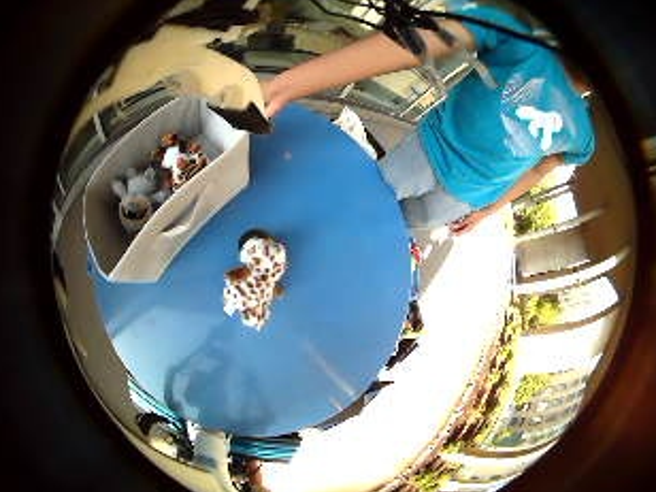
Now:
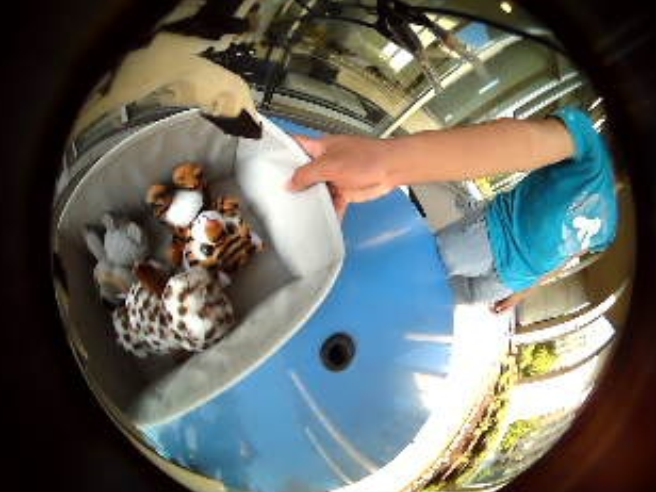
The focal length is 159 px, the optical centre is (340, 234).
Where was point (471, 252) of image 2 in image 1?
[406, 165]
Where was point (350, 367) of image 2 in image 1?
hidden
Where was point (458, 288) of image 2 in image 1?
[412, 212]
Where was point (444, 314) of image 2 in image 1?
[391, 231]
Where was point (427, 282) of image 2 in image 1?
[362, 197]
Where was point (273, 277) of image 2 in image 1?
hidden
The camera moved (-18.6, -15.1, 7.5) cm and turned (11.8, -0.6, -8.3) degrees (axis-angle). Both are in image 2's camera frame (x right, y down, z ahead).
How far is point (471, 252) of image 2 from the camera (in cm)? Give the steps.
Same point in image 1: (406, 165)
Lens distortion: too large to triangulate
Depth by eye ≈ 44.8 cm
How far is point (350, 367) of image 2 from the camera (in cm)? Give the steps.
Same point in image 1: hidden, so can't triangulate
Depth by eye ≈ 24.9 cm
